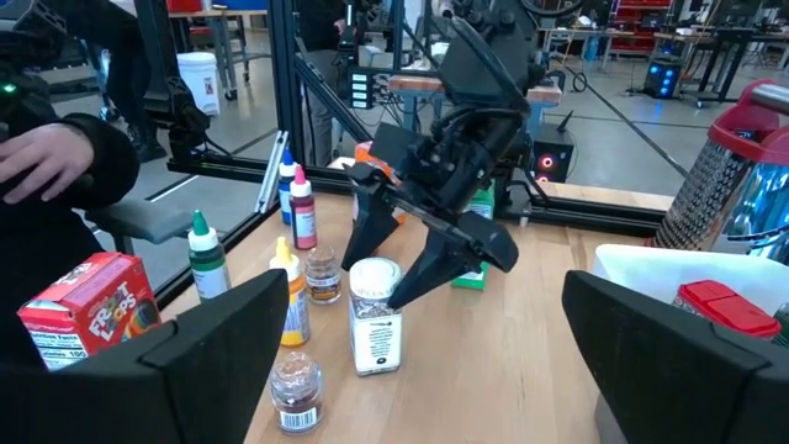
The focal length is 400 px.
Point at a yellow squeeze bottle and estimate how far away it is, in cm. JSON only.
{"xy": [300, 333], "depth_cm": 40.1}
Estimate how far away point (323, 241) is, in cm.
59.1
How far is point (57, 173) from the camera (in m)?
0.451
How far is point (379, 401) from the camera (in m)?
0.354
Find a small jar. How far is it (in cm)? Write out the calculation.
Position in the image: (297, 376)
Edge pixels: (271, 392), (322, 392)
Span in the image = 322 - 271 = 51 px
Real span ≈ 3.9 cm
Distance = focal length × real span / span in the image = 400 × 3.9 / 51 = 30.6 cm
